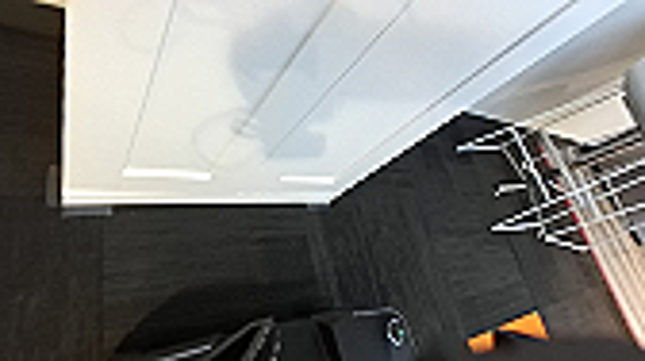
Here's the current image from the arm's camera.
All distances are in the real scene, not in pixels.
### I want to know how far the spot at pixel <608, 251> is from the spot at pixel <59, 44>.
3.202 m

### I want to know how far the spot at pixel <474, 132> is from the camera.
2.095 m

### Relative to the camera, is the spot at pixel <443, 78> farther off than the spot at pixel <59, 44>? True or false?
false

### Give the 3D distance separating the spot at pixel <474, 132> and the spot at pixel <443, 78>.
1.572 m

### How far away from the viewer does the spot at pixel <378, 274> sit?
1.242 m

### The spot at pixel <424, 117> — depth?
0.821 m

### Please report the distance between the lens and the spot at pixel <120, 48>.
0.449 m

